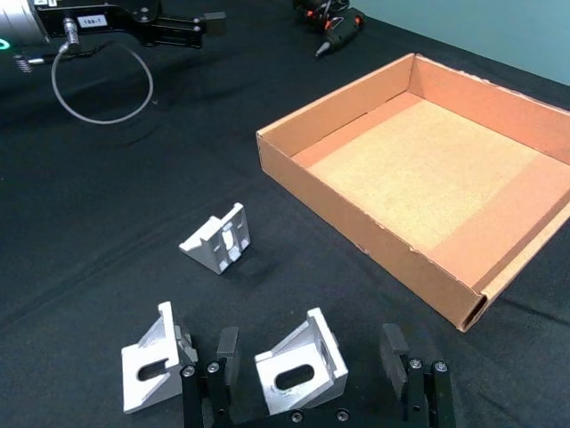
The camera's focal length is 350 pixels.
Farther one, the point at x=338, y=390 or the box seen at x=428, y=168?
I think the box seen at x=428, y=168.

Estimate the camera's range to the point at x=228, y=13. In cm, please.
57.9 centimetres or so.

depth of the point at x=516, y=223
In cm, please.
I'd say 25.5 centimetres.

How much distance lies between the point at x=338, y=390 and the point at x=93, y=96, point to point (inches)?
Close to 16.4 inches.

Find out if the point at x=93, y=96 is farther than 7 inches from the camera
Yes

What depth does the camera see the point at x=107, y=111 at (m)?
About 0.392 metres from the camera.

